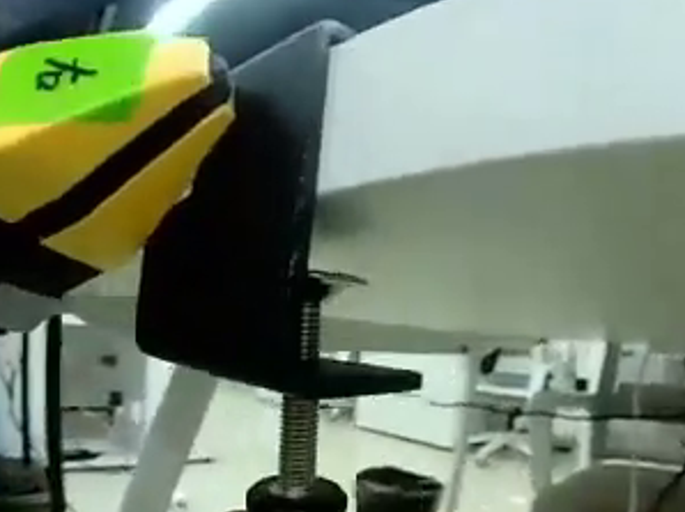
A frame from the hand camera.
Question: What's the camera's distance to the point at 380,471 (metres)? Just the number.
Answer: 1.382

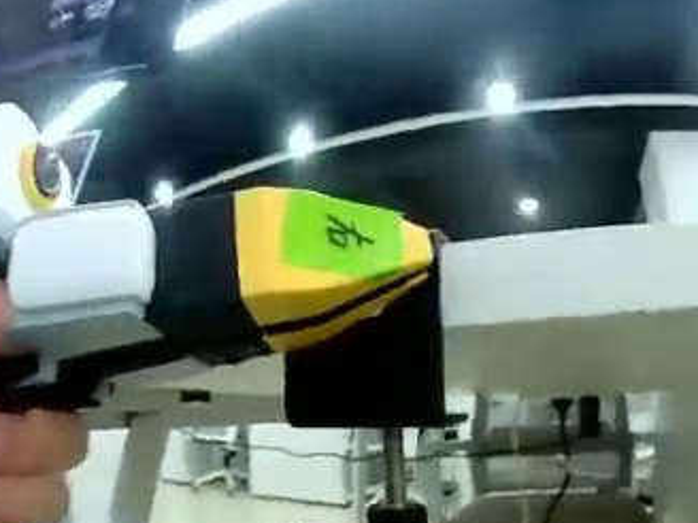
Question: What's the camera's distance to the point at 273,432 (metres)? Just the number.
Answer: 2.931

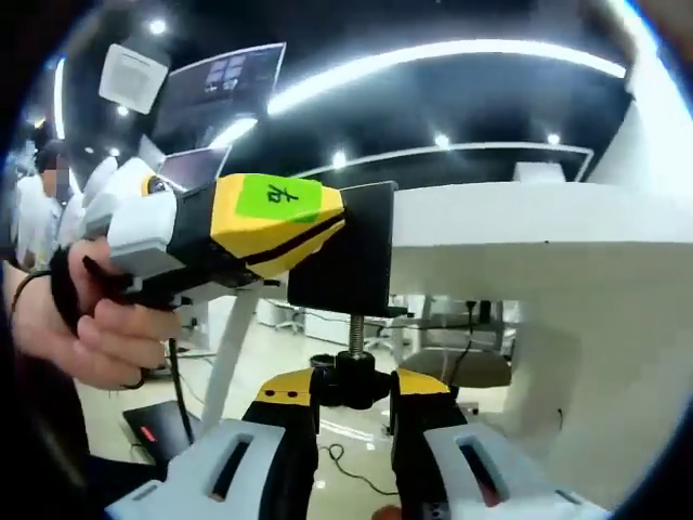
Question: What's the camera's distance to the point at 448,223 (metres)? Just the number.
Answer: 0.078

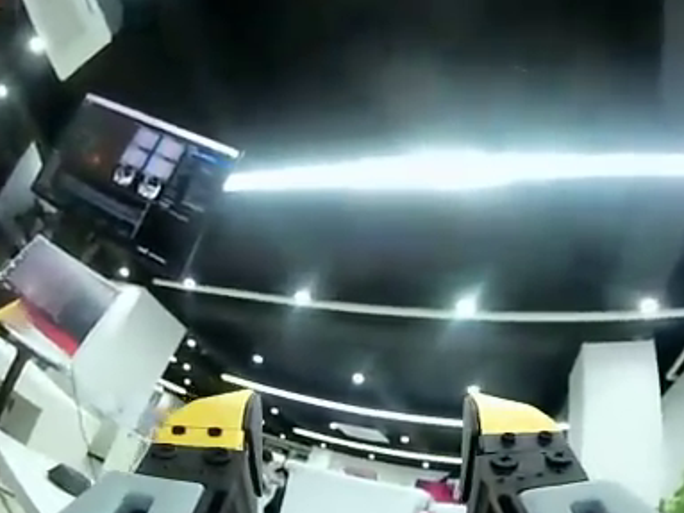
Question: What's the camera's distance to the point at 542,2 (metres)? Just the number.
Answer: 1.366

